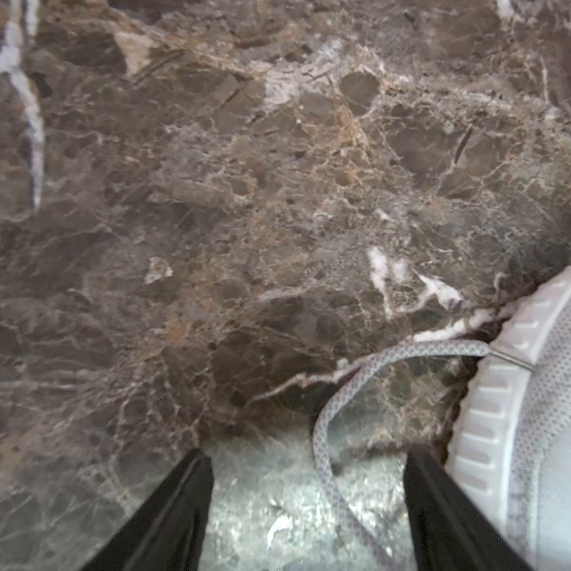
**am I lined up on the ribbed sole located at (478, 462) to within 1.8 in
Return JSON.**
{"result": false}

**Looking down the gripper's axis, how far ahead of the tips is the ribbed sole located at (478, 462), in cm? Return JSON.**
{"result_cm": 1.5}

